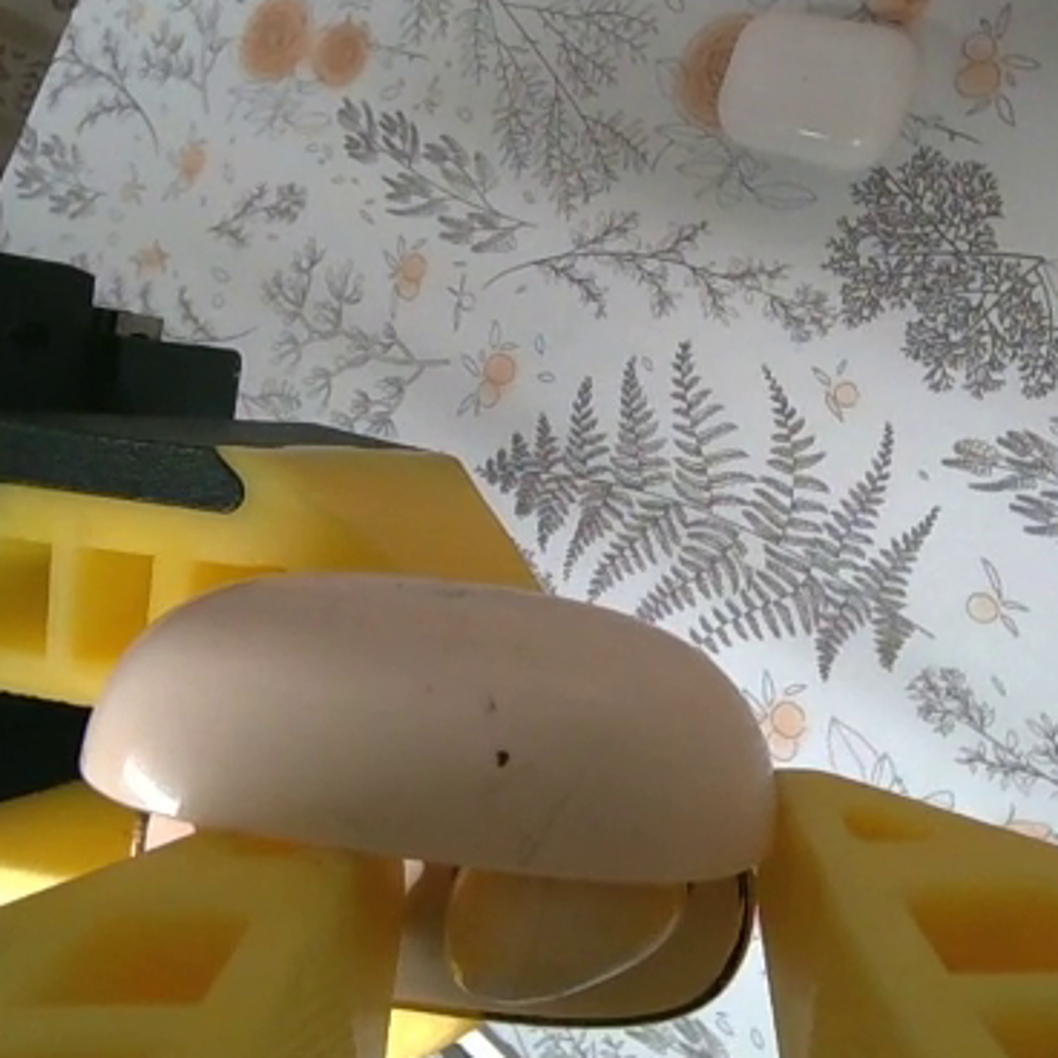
Any idea how wide the white rounded box at (815, 81) is?
2.3 inches

